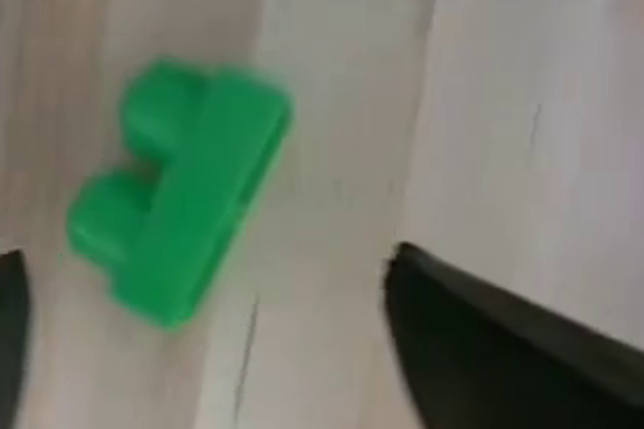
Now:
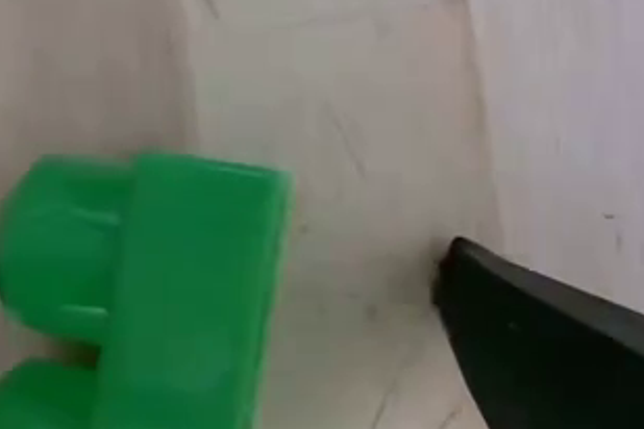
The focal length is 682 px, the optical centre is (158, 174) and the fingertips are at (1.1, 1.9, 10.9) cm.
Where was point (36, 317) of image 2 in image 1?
[139, 139]
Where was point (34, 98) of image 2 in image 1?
[162, 21]
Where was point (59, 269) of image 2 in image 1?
[161, 113]
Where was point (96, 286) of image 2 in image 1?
[174, 130]
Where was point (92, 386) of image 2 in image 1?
[158, 187]
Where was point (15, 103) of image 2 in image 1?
[150, 19]
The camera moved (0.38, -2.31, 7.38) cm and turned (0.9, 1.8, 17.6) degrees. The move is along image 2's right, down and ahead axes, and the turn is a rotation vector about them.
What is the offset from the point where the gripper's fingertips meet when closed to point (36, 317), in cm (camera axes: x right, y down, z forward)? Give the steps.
In image 1: (139, 139)
Lens distortion: small
Without the rotation = (139, 139) rotated by (-0.9, -1.8, -17.6) degrees = (110, 160)
Shift in y = 160 - 317 = -157 px
Pixels from centre = 160 - 174 = -14 px
Depth = (focal length · move down - pixels from centre · move ahead) / shift = (682 · (-2.31) - (-14) · 7.38) / (-157) = (-1575.42 - (-103.32)) / (-157) = -1472.1 / (-157) = 9.4 cm
Right of the camera = (x - centre x) · depth / focal length = (36 - 158) · 9.4 / 682 = -1.7 cm
Down from the camera = (y - centre y) · depth / focal length = (317 - 174) · 9.4 / 682 = 2.0 cm
Offset = (right, down, depth) - fingertips = (-1.7, 2.0, 9.4) - (1.1, 1.9, 10.9) = (-2.8, 0.1, -1.5) cm
Between the fingers? maybe
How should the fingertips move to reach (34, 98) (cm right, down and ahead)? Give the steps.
In image 1: (162, 21)
Lens distortion: small
Without the rotation = (162, 21) rotated by (-0.9, -1.8, -17.6) degrees = (96, 41)
Shift in x = 96 - 34 = 62 px
Pixels from centre = 96 - 158 = -62 px
Depth = (focal length · move right - pixels from centre · move ahead) / shift = (682 · 0.38 - (-62) · 7.38) / 62 = (259.16 - (-457.56)) / 62 = 716.72 / 62 = 11.6 cm
Right of the camera = (x - centre x) · depth / focal length = (34 - 158) · 11.6 / 682 = -2.1 cm
Down from the camera = (y - centre y) · depth / focal length = (98 - 174) · 11.6 / 682 = -1.3 cm
Offset = (right, down, depth) - fingertips = (-2.1, -1.3, 11.6) - (1.1, 1.9, 10.9) = (-3.2, -3.2, 0.7) cm
Between the fingers? no
